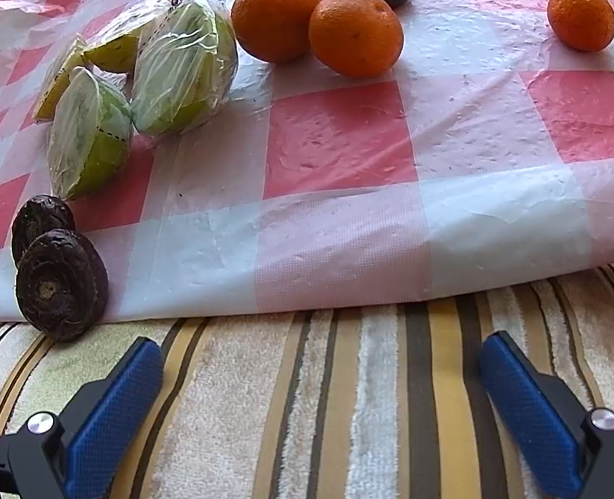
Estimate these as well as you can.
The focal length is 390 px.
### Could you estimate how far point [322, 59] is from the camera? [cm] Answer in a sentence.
The depth of point [322, 59] is 14.4 cm.

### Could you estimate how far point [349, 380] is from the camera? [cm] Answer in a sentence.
The depth of point [349, 380] is 10.0 cm.

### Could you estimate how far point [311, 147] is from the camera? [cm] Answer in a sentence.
The depth of point [311, 147] is 14.7 cm.

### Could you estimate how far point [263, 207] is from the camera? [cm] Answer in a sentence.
The depth of point [263, 207] is 13.8 cm.

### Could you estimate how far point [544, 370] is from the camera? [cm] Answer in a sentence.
The depth of point [544, 370] is 9.3 cm.

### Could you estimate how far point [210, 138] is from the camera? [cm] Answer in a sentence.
The depth of point [210, 138] is 16.4 cm.

